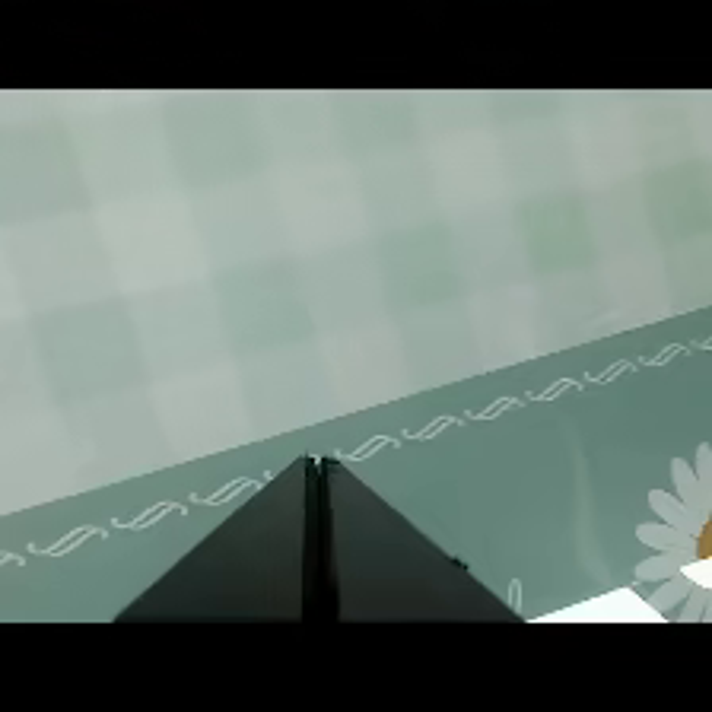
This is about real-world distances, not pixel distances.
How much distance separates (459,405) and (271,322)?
0.332 feet

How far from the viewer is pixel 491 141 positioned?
1.224 ft

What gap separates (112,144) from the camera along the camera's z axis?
12.68 inches

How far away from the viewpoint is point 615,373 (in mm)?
399

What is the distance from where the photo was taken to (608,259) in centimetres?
39.6

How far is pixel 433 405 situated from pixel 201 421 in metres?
0.111

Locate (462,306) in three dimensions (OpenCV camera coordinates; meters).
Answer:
(0.064, -0.030, 0.372)

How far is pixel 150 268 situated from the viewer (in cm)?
32.8

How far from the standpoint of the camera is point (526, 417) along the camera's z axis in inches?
15.12

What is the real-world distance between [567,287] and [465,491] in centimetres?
11.6

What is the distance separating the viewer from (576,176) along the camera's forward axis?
38.9cm

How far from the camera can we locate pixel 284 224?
1.132ft

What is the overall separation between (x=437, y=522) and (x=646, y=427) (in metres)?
0.129

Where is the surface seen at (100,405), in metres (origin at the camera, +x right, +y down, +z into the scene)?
(-0.098, 0.016, 0.324)

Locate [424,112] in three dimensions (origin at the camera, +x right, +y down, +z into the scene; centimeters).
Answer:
(4.4, -12.2, 36.3)

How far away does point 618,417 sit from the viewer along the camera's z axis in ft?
1.312

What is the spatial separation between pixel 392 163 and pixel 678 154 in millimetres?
163

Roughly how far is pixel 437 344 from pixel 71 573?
0.194 meters
